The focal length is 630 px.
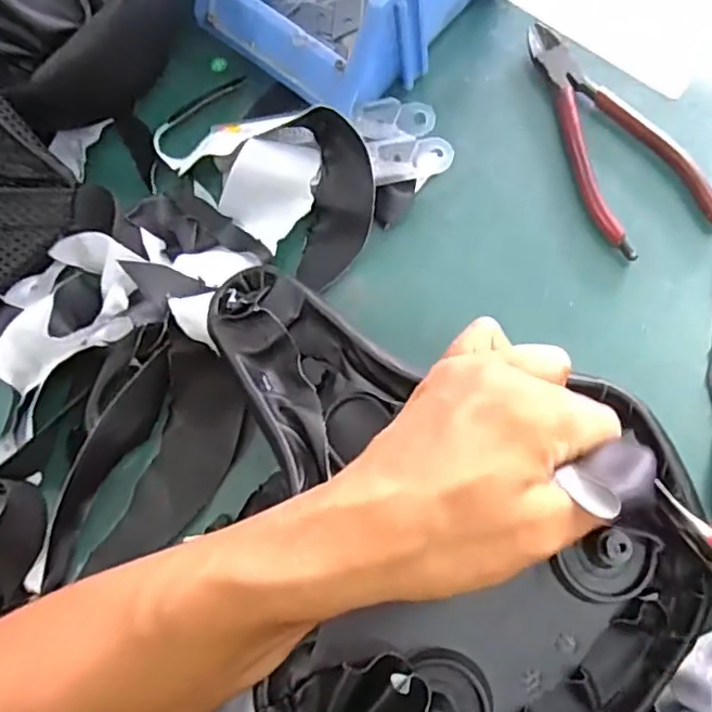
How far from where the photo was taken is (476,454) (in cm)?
18.9

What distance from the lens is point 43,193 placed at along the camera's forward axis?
0.34 metres

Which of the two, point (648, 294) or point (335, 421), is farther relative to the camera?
point (648, 294)

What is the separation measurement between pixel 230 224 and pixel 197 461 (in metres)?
0.13

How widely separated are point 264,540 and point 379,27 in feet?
0.82

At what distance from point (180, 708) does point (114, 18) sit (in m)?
0.30

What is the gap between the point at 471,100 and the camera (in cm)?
35.9

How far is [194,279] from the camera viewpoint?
12.88 inches

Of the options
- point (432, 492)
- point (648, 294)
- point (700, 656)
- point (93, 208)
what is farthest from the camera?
point (93, 208)

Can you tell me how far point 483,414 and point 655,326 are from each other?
0.17m

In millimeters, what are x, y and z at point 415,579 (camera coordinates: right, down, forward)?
(19, 66, 191)

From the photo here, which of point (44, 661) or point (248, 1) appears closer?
point (44, 661)

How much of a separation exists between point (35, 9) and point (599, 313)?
0.32m

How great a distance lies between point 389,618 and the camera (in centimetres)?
25.4

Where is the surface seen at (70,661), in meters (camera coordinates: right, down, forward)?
(-0.086, 0.094, 0.215)

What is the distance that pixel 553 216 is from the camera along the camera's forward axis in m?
0.34

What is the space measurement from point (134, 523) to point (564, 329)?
0.772 feet

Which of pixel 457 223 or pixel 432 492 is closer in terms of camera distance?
pixel 432 492

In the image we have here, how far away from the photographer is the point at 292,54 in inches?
13.35

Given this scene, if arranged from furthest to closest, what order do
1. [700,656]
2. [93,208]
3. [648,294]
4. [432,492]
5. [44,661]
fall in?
[93,208]
[648,294]
[700,656]
[44,661]
[432,492]

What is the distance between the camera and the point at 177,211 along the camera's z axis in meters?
0.36

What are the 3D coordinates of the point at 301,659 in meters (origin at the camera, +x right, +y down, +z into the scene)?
(-0.018, 0.113, 0.248)

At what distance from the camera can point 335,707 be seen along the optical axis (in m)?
0.23
